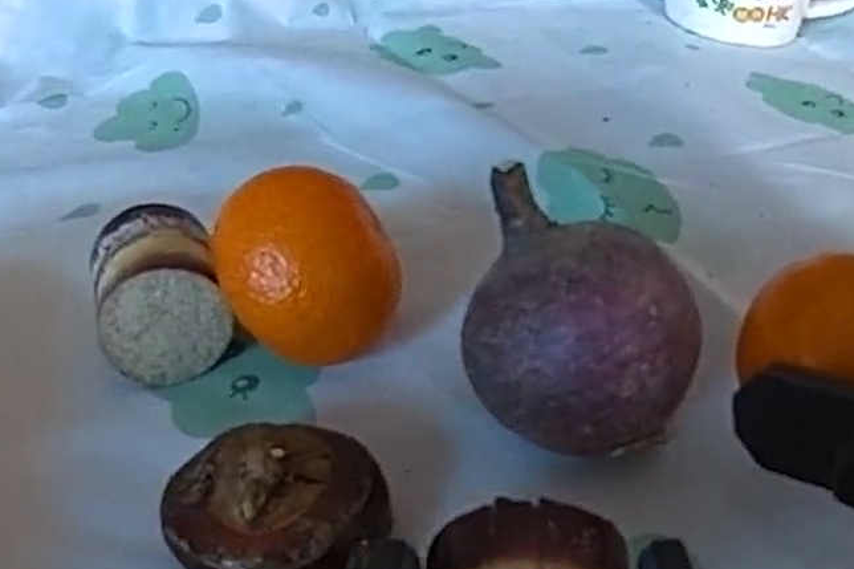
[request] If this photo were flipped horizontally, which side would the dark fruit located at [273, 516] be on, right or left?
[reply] Right
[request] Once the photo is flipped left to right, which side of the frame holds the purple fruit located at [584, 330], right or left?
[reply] Left
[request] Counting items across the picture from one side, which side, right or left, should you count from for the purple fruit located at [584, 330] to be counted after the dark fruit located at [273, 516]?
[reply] Left
